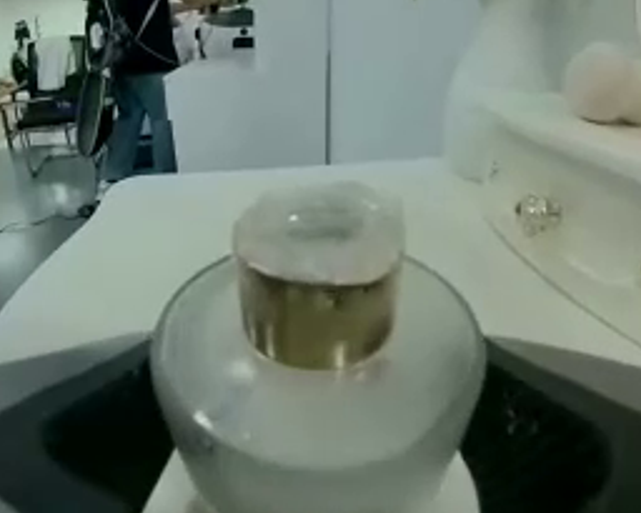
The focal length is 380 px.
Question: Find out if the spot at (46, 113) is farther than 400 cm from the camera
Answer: no

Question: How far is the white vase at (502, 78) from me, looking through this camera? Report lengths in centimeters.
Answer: roughly 28.1 cm

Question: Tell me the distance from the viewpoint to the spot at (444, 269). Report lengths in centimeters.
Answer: roughly 22.8 cm

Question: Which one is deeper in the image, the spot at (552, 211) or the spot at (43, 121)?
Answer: the spot at (43, 121)

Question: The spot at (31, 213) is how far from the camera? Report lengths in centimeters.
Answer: roughly 196.6 cm

